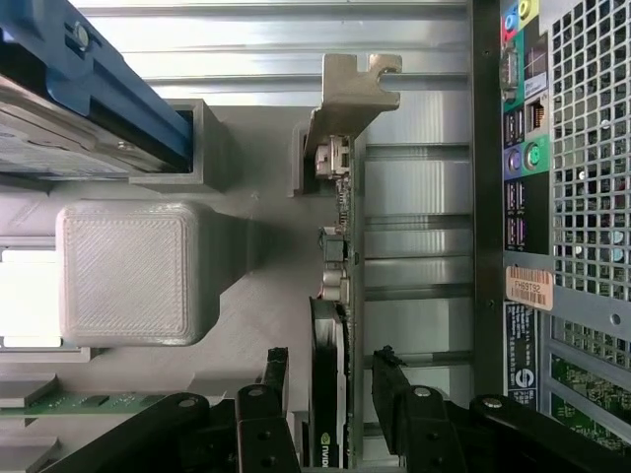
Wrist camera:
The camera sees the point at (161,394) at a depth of 21.2 centimetres.
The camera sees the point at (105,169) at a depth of 17.0 centimetres.
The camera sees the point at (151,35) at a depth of 21.4 centimetres.
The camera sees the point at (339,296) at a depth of 14.2 centimetres.
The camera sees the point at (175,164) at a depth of 16.3 centimetres.
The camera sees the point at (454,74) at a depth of 21.7 centimetres.
